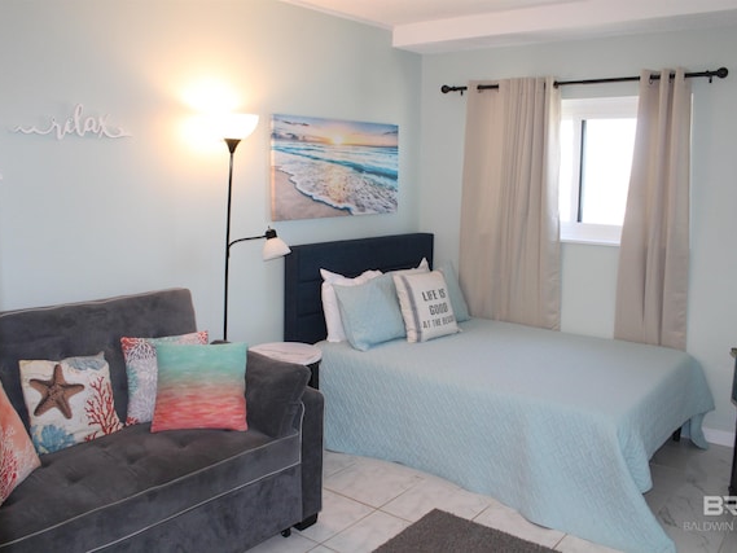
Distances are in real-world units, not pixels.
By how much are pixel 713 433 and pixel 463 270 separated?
1834 mm

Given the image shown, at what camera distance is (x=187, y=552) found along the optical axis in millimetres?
2409

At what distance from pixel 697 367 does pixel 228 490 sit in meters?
2.76

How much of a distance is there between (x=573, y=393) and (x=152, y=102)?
2387mm

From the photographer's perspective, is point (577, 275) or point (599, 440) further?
point (577, 275)

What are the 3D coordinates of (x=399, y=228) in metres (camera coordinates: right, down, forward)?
(0.22, -0.34, 4.88)

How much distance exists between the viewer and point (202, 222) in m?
3.54

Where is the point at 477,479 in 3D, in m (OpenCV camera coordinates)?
(0.52, 0.97, 3.28)

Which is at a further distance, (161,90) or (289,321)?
(289,321)

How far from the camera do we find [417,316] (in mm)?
3993

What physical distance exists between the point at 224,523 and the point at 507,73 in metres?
3.34

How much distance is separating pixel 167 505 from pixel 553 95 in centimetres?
330

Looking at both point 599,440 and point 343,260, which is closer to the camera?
point 599,440

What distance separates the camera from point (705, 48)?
382 cm

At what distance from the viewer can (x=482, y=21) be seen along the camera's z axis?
13.7ft

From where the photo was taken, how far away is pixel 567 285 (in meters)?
4.44

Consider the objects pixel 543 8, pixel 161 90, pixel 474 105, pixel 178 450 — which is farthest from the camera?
pixel 474 105

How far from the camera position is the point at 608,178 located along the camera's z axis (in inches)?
173

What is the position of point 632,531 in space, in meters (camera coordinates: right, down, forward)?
(1.08, 1.05, 2.81)

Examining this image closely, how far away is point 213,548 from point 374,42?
3242mm

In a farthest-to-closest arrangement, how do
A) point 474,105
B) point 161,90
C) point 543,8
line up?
point 474,105 > point 543,8 > point 161,90

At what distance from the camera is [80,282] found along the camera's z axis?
305 centimetres

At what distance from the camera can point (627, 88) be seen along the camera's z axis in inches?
162
